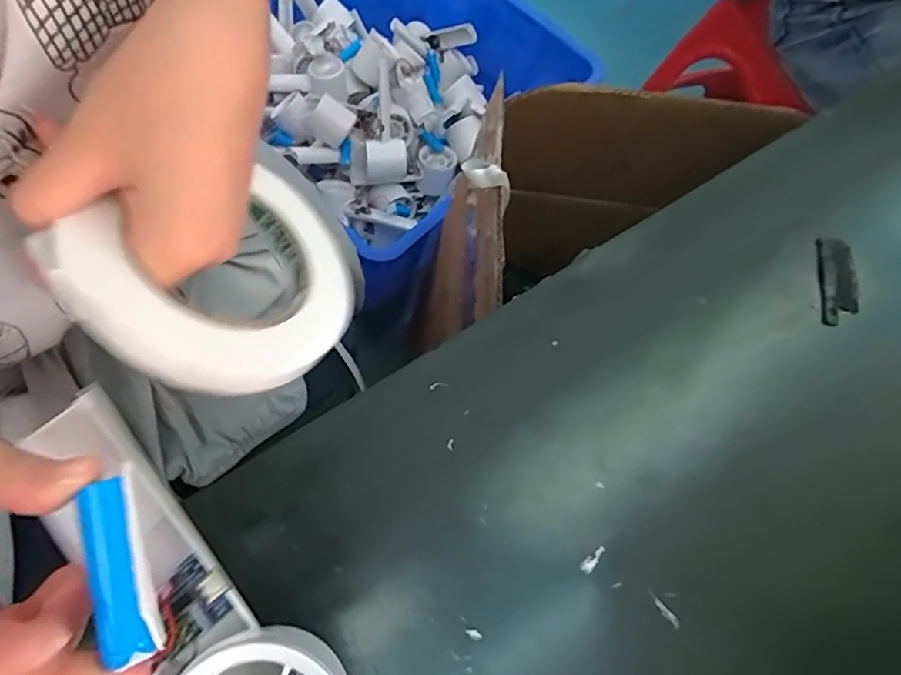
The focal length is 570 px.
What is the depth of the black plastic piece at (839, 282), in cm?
27.1
